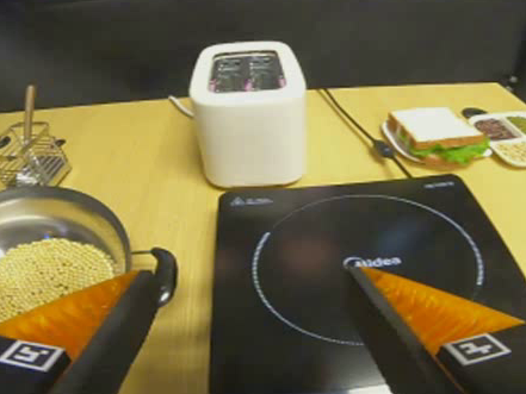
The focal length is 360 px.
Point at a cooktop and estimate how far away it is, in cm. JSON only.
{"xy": [299, 392], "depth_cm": 19.0}
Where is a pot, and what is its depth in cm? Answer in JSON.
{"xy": [30, 213], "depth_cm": 40.0}
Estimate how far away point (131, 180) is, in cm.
52.4
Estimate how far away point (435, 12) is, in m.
0.714
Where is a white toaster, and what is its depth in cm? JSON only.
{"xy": [247, 74], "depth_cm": 42.6}
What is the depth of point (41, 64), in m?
0.770
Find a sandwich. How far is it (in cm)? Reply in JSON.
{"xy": [432, 133], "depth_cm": 46.0}
